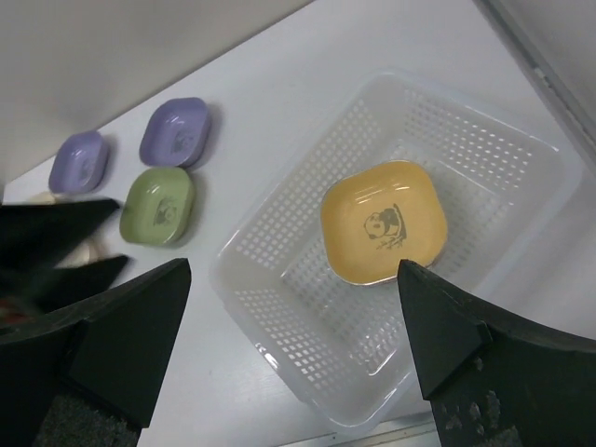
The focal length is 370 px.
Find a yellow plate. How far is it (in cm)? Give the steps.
Location: (382, 214)
Opposite edges: (325, 246), (438, 201)
Size in pixels = sqrt((438 - 325)^2 + (246 - 201)^2) = 122 px
True size: about 14.3 cm
Depth = focal length * true size / size in pixels = 370 * 14.3 / 122 = 43.4 cm
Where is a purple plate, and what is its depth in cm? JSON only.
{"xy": [174, 137], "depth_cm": 71.1}
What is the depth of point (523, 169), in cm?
38.4
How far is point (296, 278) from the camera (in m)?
0.51
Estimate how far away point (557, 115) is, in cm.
45.1
